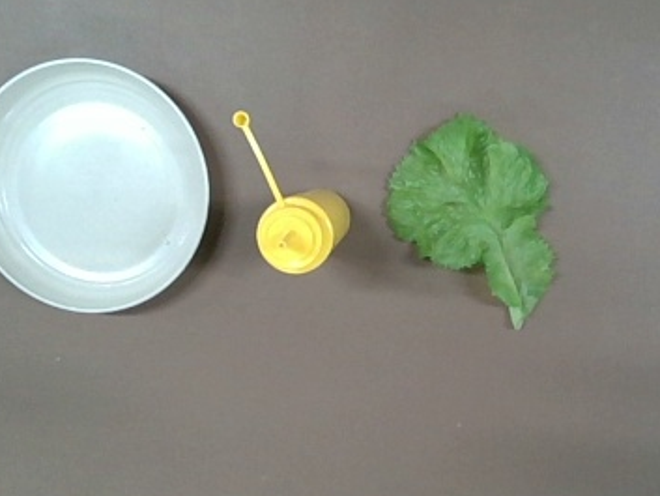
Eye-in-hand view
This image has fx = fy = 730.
Operator: With columns numbered from the right edge, is the column shift that would bring the green lettuce leaf to the centre positive or negative? Answer in JSON.
Robot: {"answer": "positive"}
Operator: Suppose a robot must pull the green lettuce leaf, not push it, so it ends up further off-centre in the image. Which side of the green lettuce leaf should the gripper hold, left or right? Answer in JSON.
Robot: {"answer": "right"}
